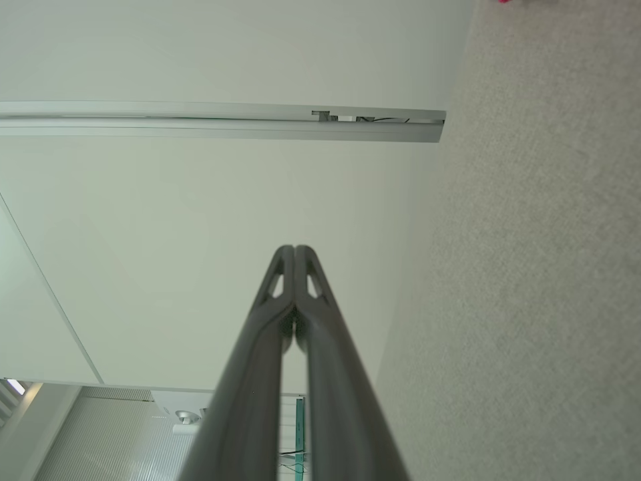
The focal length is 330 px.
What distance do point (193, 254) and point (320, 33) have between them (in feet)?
1.951

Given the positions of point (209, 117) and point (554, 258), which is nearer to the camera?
point (554, 258)

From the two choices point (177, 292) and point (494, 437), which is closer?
point (494, 437)

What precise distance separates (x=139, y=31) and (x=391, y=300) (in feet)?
2.802

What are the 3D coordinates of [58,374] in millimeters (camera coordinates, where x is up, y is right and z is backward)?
(-498, -971, -1140)

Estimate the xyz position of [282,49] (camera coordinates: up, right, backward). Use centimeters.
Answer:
(34.8, -6.9, -58.8)

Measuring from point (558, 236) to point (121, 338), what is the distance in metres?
1.202

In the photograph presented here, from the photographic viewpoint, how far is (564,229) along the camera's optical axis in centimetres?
18.6

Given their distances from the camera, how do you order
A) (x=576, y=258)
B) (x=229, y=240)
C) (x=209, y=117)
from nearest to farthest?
1. (x=576, y=258)
2. (x=209, y=117)
3. (x=229, y=240)

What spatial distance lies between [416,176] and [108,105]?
0.662 meters

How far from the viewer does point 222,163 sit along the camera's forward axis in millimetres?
711

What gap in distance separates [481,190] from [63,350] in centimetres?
135.7

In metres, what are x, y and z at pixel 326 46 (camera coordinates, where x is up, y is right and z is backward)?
(0.349, 0.011, -0.586)

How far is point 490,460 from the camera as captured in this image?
0.244m

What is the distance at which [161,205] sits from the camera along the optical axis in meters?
0.767

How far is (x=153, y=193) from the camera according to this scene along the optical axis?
0.747 meters

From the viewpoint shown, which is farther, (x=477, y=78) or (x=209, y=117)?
(x=209, y=117)

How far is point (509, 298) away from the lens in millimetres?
230

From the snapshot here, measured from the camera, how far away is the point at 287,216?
2.595 feet

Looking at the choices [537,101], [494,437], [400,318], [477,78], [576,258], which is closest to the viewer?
[576,258]

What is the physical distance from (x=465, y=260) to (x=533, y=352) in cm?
10.3

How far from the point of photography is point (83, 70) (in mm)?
594

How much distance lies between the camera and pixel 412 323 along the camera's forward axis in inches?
17.15
